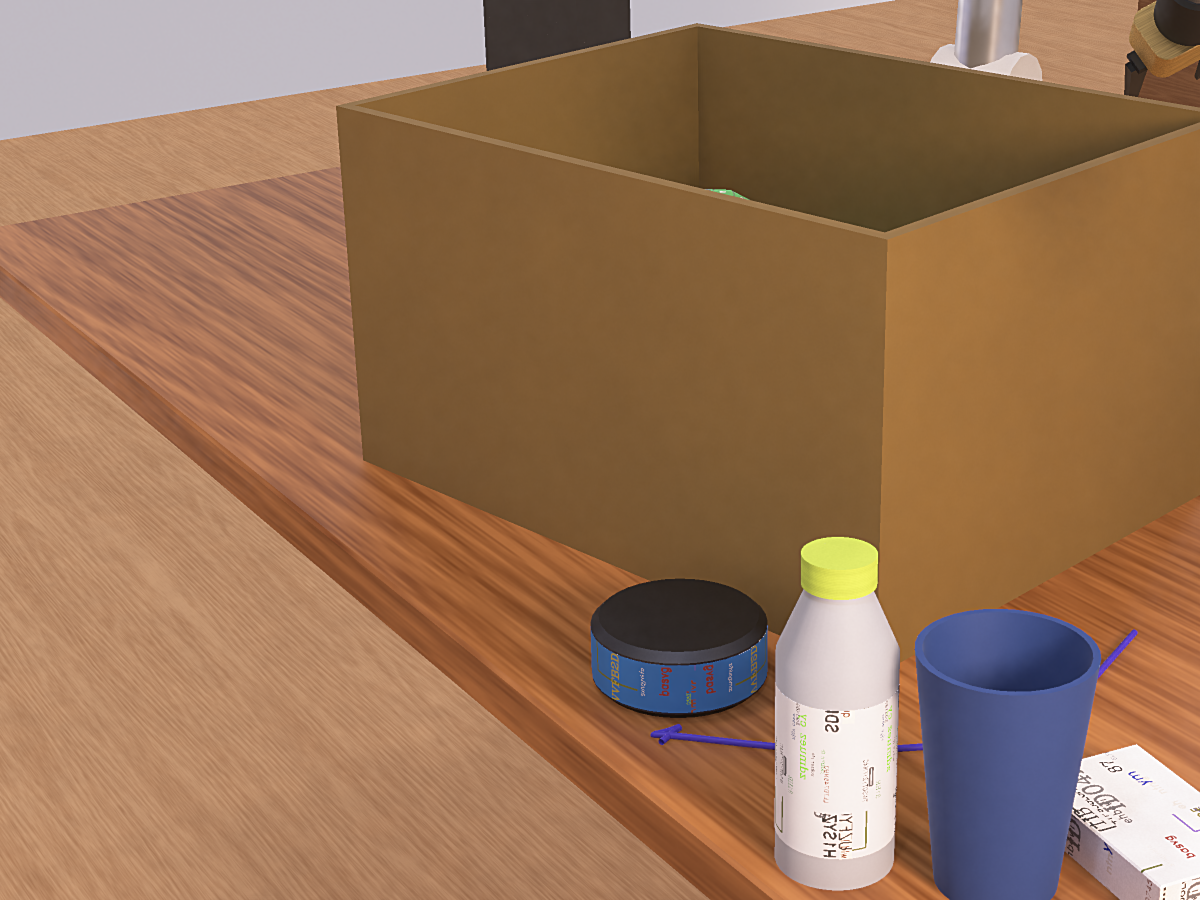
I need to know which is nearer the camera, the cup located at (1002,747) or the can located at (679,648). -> the cup
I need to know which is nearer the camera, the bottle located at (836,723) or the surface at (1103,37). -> the bottle located at (836,723)
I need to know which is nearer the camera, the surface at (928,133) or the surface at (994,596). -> the surface at (994,596)
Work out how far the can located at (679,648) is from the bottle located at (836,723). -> 0.162 m
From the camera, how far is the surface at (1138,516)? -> 1.162 m
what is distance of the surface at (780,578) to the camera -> 1.050 m
